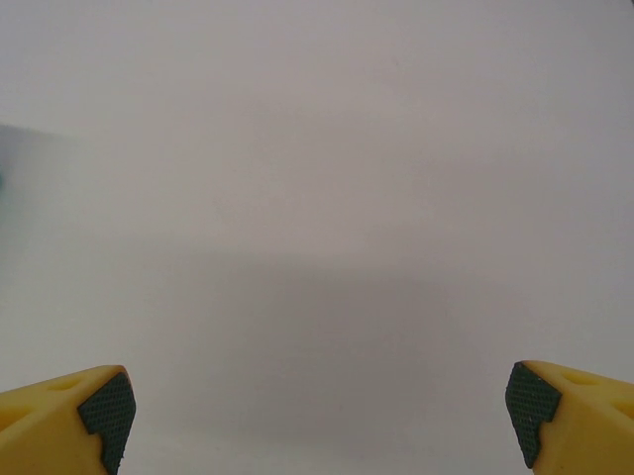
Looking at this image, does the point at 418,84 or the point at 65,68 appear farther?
the point at 418,84

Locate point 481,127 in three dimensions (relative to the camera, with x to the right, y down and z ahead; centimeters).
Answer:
(10.8, -7.3, 25.6)

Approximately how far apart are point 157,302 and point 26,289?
5.8cm

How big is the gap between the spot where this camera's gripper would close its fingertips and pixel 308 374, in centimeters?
8.4

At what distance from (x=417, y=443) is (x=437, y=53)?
0.257m

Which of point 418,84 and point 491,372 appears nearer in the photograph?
point 491,372

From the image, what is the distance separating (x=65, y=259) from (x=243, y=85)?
0.468ft

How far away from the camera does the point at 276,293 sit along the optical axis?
188 mm

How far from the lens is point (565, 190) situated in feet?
0.794

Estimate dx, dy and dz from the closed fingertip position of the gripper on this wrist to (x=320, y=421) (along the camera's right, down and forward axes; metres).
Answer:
(0.000, 0.044, 0.072)

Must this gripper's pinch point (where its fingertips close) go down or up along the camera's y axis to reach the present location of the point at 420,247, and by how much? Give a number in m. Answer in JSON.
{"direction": "up", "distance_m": 0.030}

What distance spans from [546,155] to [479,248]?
9.3cm

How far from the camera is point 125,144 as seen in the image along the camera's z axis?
213mm

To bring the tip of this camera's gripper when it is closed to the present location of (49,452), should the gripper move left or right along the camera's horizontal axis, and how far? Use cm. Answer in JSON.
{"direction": "left", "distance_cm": 4.8}

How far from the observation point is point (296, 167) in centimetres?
22.2

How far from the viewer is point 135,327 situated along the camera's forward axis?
17.2 cm

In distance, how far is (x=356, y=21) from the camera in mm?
287

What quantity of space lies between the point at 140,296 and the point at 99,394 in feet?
0.342

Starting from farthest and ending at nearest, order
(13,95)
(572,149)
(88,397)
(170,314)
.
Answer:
(572,149) → (13,95) → (170,314) → (88,397)

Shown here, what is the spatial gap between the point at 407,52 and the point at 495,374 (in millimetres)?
222

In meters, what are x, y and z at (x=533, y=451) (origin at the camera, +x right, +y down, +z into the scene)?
(0.048, 0.048, 0.085)

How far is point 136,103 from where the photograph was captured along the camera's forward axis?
22.6 cm

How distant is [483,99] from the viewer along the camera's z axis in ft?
0.880

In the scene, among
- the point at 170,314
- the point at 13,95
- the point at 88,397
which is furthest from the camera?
the point at 13,95

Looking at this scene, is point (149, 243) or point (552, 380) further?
point (149, 243)

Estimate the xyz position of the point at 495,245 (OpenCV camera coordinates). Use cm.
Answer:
(10.0, 0.5, 21.7)

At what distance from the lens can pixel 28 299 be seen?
171 mm
